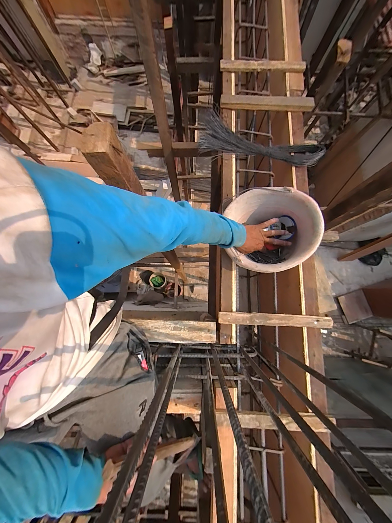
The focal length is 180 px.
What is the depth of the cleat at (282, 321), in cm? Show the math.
Endpoints: (217, 317), (333, 323)
True span ≈ 34.6 cm
Span in pixels = √((333 − 217)² + (323 − 317)²) = 116 px
Depth = focal length × true span / span in pixels = 180 × 34.6 / 116 = 53.7 cm
